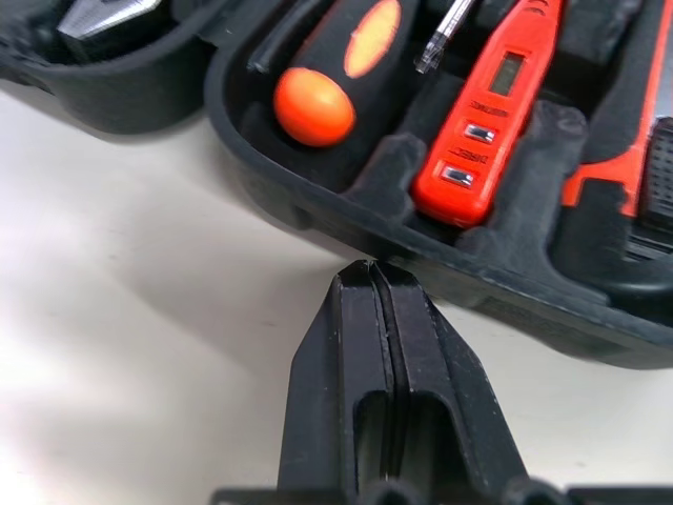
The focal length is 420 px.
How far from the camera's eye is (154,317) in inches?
4.00

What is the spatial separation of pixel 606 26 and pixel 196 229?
125mm

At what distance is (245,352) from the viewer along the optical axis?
98 millimetres

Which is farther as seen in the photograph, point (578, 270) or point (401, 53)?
point (401, 53)

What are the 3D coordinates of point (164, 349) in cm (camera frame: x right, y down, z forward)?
(-4.1, 2.3, 9.9)

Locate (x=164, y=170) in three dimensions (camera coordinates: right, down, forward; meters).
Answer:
(-0.048, -0.023, 0.116)

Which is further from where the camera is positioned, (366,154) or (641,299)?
(366,154)

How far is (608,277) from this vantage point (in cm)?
8.6

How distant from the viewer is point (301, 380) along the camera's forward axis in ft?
0.20

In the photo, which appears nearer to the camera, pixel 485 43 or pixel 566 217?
pixel 566 217

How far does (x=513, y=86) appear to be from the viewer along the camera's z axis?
10.5 cm

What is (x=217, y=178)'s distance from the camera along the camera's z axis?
116 mm

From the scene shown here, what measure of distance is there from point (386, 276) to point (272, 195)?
1.29 inches

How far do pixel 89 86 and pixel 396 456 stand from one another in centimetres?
10.6

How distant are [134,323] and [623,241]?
115 millimetres

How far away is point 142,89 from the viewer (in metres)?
0.10

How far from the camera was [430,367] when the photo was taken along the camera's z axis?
0.06 m

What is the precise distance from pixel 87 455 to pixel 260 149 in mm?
80

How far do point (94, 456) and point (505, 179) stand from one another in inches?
4.41

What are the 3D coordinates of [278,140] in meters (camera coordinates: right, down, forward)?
(-0.015, -0.029, 0.107)

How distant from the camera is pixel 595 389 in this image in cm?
9.7
